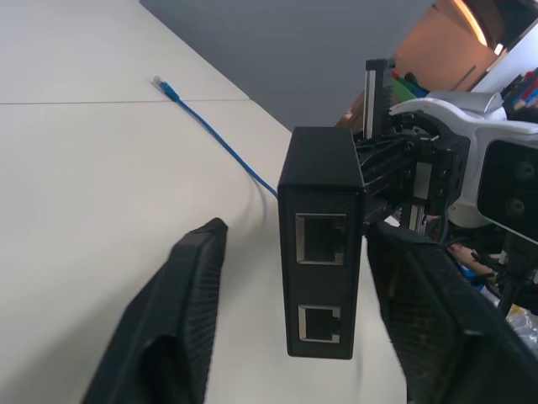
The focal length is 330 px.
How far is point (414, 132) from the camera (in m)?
0.18
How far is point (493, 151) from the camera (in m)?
0.15
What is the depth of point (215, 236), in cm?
9.1
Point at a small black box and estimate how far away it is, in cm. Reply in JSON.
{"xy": [322, 184], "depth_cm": 8.8}
